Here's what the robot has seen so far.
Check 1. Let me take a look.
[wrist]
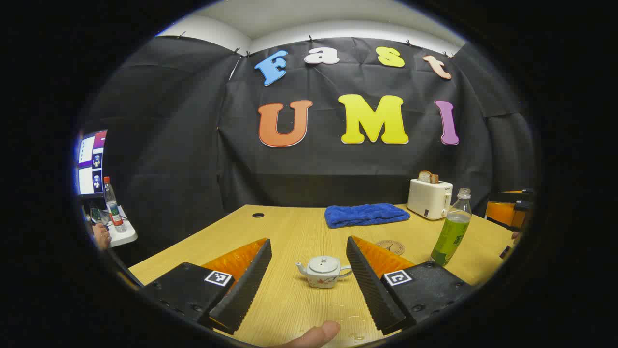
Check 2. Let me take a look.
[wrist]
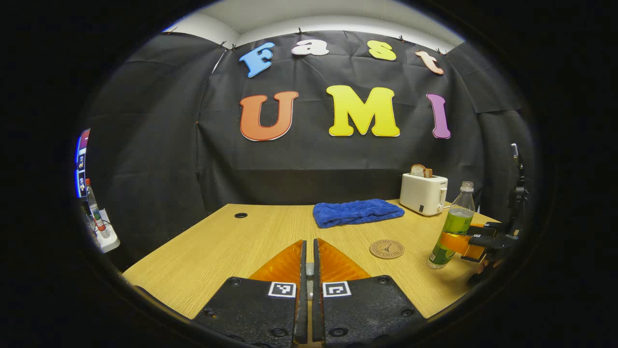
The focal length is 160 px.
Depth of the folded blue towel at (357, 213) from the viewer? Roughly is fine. around 0.46m
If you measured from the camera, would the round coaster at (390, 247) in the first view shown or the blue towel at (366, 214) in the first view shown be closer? the round coaster
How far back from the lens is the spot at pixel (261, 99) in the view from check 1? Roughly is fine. around 0.72m
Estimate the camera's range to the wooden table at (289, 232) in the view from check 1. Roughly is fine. around 0.45m
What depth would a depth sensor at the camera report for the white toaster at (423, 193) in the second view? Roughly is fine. around 0.42m
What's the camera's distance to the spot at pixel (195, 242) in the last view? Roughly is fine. around 0.29m
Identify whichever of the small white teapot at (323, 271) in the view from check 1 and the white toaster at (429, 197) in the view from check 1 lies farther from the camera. the white toaster
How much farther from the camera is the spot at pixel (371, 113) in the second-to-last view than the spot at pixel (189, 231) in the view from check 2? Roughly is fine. 0.27m
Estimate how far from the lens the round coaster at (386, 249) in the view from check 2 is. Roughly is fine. around 0.28m
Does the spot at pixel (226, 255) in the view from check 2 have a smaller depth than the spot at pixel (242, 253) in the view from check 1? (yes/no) no
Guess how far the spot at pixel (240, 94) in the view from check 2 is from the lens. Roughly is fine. around 0.63m
